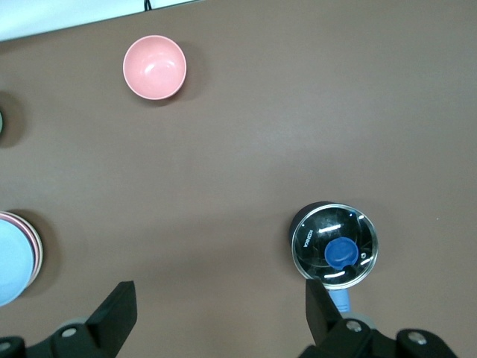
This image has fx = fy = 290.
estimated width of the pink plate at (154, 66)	0.138 m
